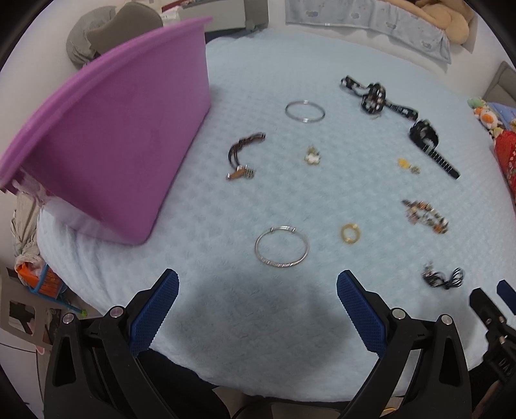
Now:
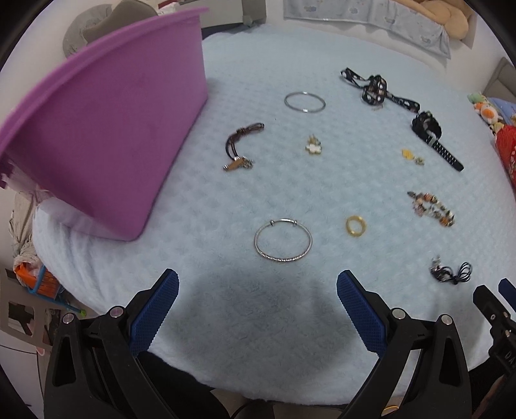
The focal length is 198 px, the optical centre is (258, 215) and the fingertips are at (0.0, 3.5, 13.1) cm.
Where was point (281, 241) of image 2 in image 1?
[280, 248]
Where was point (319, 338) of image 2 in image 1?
[314, 338]
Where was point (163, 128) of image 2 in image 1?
[168, 138]
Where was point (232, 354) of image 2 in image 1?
[233, 352]
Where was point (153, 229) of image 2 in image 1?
[159, 234]
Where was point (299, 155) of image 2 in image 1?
[298, 165]
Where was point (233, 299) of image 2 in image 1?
[235, 301]
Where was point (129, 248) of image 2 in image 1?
[136, 252]
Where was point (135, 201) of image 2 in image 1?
[142, 208]
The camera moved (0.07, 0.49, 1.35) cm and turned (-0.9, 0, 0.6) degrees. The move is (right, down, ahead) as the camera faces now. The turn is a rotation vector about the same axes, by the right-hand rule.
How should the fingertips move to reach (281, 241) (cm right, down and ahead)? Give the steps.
Same point in image 1: (280, 248)
Lens distortion: small
With the camera's turn undone = (280, 248) rotated by (0.9, 0, -0.6) degrees = (280, 245)
Disparity in y = 245 − 241 = 4 px, too small to triangulate
Depth ≈ 18.2 cm
Right of the camera = (x − centre x) × depth / focal length = (281 − 258) × 18.2 / 198 = 2.1 cm
Down from the camera = (y − centre y) × depth / focal length = (241 − 215) × 18.2 / 198 = 2.4 cm
From the fingertips = (right, down, depth) − fingertips = (2.1, 2.4, 18.2) − (0.0, 3.5, 13.1) = (2.1, -1.1, 5.1) cm
Is that point where the fingertips would close? no
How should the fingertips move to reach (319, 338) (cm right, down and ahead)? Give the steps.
Same point in image 1: (314, 338)
Lens distortion: too large to triangulate
Depth ≈ 13.9 cm
Right of the camera ≈ 5.2 cm
Down from the camera ≈ 10.5 cm
From the fingertips = (right, down, depth) − fingertips = (5.2, 10.5, 13.9) − (0.0, 3.5, 13.1) = (5.2, 7.0, 0.8) cm
Is that point where the fingertips would close? no
